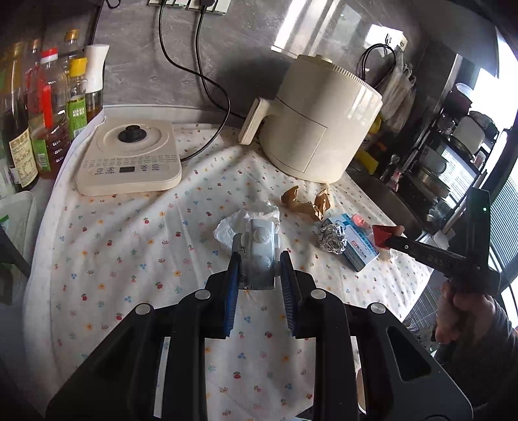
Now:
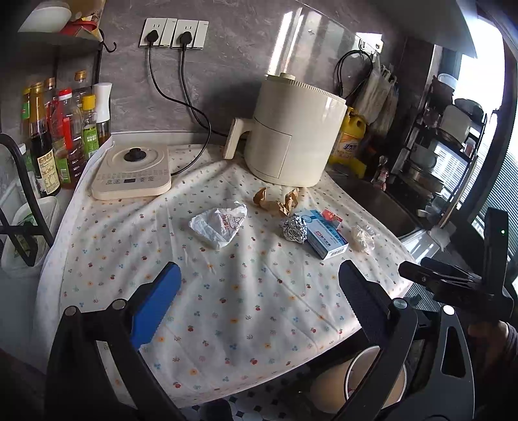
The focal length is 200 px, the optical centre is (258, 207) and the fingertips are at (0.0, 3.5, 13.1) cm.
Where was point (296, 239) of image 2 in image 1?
[335, 251]
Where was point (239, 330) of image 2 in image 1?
[291, 367]
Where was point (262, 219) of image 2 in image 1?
[293, 224]
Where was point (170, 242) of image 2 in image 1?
[191, 259]
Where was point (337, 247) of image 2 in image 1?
[372, 259]
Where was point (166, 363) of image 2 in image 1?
[216, 418]
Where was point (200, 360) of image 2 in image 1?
[255, 408]
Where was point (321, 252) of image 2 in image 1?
[357, 265]
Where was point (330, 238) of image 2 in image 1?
[365, 249]
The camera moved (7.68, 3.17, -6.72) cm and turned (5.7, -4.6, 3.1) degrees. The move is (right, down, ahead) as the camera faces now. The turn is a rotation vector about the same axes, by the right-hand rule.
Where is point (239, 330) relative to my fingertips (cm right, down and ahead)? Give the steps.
In image 1: (291, 367)
Lens distortion: too large to triangulate
Depth by eye ≈ 19.8 cm
Right of the camera ≈ -2.3 cm
Down from the camera ≈ 14.3 cm
From the fingertips = (right, down, depth) - fingertips = (-2.3, 14.3, 19.8) - (0.0, 3.5, 13.1) = (-2.3, 10.8, 6.7) cm
Between the fingers? no
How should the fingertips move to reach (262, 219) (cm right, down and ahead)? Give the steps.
In image 1: (293, 224)
Lens distortion: small
Corrected for the turn = (293, 224) rotated by (-5.7, 4.6, -3.1) degrees = (312, 242)
Parallax in x = 312 - 262 = 50 px
Pixels from centre = 312 - 258 = 54 px
Depth = (focal length · move right - pixels from centre · move ahead) / parallax = (200 · 7.68 - 54 · (-6.72)) / 50 = (1536 - (-362.88)) / 50 = 1898.88 / 50 = 38.0 cm
Right of the camera = (x - centre x) · depth / focal length = (262 - 258) · 38.0 / 200 = 0.8 cm
Down from the camera = (y - centre y) · depth / focal length = (219 - 207) · 38.0 / 200 = 2.3 cm
From the fingertips = (right, down, depth) - fingertips = (0.8, 2.3, 38.0) - (0.0, 3.5, 13.1) = (0.8, -1.2, 24.9) cm
Between the fingers? no
